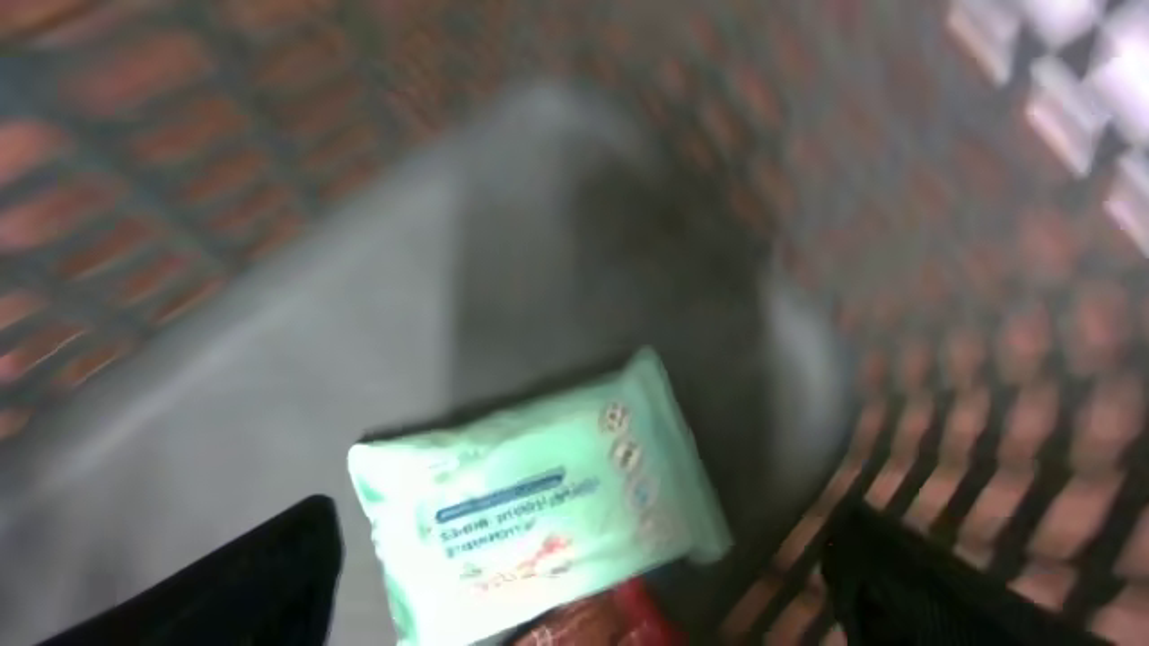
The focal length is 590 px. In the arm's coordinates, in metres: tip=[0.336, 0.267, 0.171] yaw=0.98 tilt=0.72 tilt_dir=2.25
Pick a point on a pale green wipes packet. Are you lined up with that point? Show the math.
Pale green wipes packet: at (532, 503)
Where the gripper would land, going straight down: (486, 488)
Offset right in the image ≈ 0.018 m
Offset up in the image ≈ -0.005 m
Image right, in the arm's axes = (cos(yaw), sin(yaw)) = (cos(0.98), sin(0.98)) = (0.557, 0.830)
Image up, in the arm's axes = (-sin(yaw), cos(yaw)) = (-0.830, 0.557)
Move = offset right × image right + offset up × image up = 0.018 × (0.557, 0.830) + (-0.005) × (-0.830, 0.557) = (0.014, 0.012) m
New position = tip + move = (0.336, 0.267) + (0.014, 0.012) = (0.350, 0.279) m
Length of the move = √(0.014² + 0.012²) = 0.018 m
Lined up (within 0.02 m)? 0.018 < 0.02, so yes
